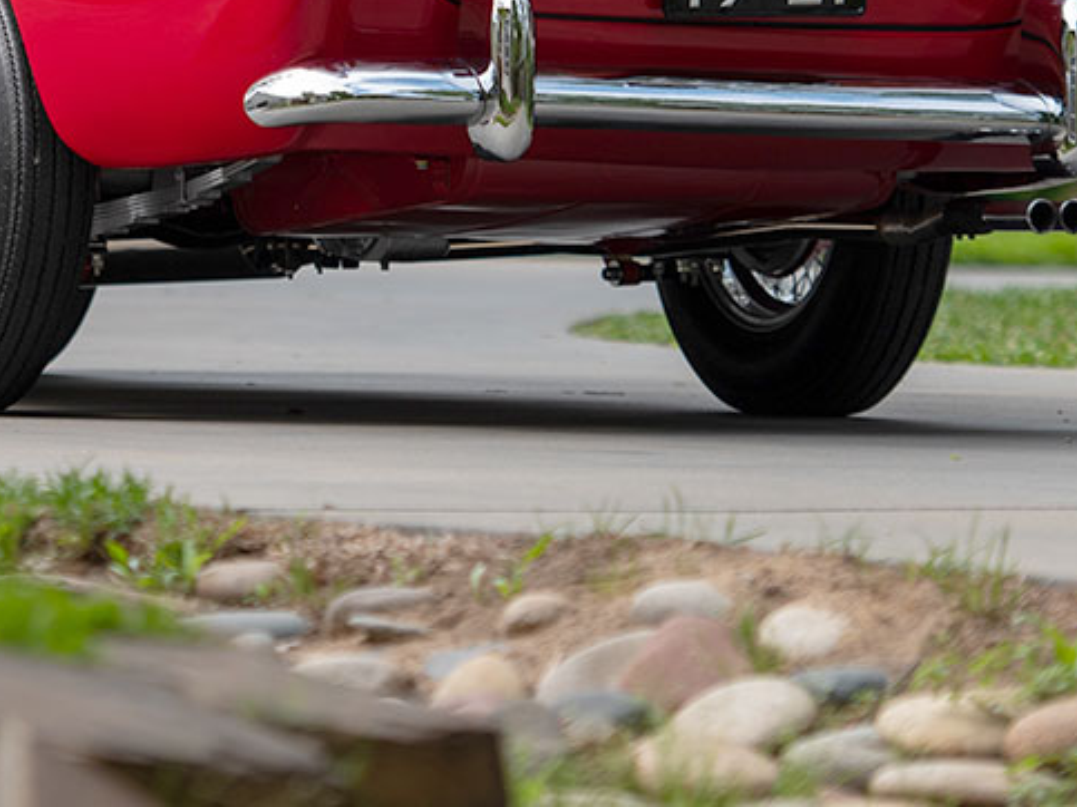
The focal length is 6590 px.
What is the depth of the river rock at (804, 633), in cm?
731.6
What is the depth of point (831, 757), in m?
6.605
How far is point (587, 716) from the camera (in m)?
6.805
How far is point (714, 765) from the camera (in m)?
6.488
